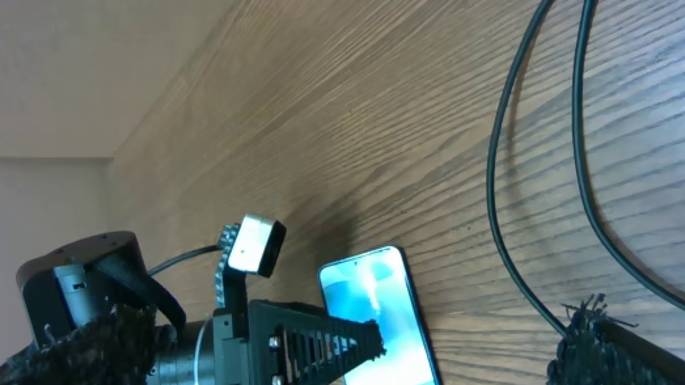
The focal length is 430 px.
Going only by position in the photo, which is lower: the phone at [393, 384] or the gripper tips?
the phone at [393, 384]
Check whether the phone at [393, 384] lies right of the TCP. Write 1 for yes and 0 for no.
1
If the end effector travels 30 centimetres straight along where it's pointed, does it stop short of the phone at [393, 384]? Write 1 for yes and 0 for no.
0
